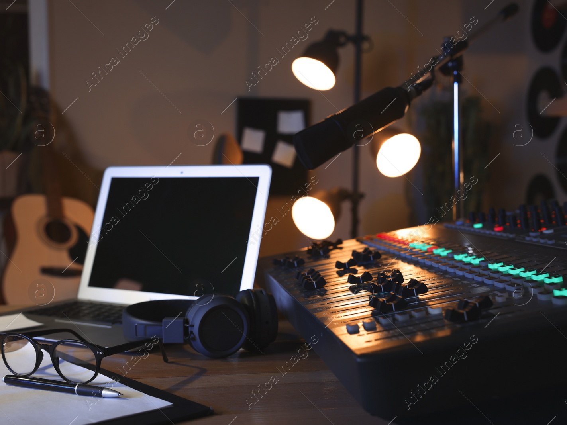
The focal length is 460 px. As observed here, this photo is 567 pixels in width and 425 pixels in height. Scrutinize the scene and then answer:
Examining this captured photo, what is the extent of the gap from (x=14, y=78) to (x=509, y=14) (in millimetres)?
2421

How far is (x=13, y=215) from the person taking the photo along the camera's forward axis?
6.42 ft

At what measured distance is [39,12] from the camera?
2441mm

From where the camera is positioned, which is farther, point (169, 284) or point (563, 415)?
point (169, 284)

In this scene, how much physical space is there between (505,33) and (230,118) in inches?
70.2

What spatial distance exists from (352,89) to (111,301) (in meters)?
2.32

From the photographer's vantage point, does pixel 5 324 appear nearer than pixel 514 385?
No

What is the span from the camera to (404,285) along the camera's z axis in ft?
1.51

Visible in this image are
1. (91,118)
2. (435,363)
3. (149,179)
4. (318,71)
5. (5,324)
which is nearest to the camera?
(435,363)

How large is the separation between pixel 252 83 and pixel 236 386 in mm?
2424

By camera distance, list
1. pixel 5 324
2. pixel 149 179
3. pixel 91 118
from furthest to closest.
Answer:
pixel 91 118 → pixel 149 179 → pixel 5 324

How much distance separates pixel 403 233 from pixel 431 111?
202 cm

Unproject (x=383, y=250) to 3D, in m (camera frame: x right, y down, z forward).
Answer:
(0.15, 0.06, 0.70)

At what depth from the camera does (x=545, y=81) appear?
8.36 ft

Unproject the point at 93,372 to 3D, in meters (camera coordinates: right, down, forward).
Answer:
(-0.21, 0.18, 0.52)

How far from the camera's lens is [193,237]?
2.64ft

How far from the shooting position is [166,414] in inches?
16.2

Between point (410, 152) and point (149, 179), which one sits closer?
point (410, 152)

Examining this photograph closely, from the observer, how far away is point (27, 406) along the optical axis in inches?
17.0

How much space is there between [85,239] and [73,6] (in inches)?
51.7

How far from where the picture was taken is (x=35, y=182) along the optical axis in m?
2.29

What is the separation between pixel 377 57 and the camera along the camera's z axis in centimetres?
287

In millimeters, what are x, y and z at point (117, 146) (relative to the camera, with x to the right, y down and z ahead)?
(-933, -372, 2592)
